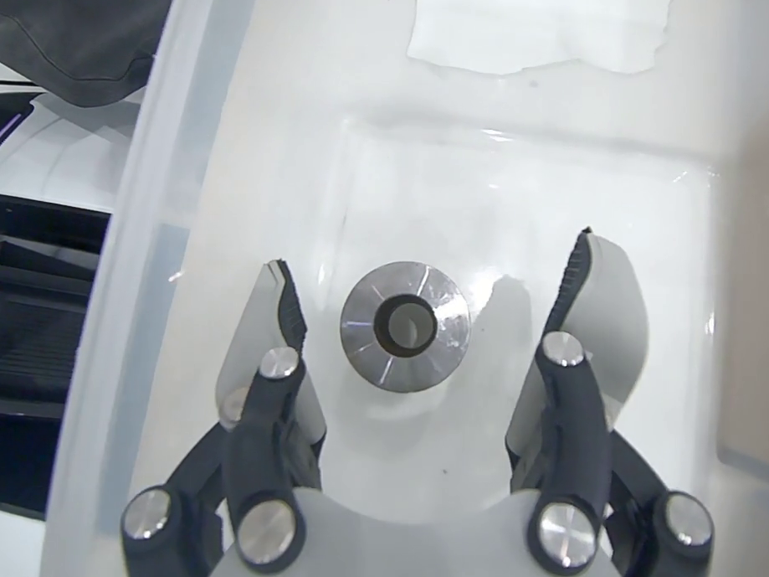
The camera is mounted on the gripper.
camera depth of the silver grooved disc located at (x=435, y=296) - 4.6 inches
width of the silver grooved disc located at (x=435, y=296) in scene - 1.5 inches
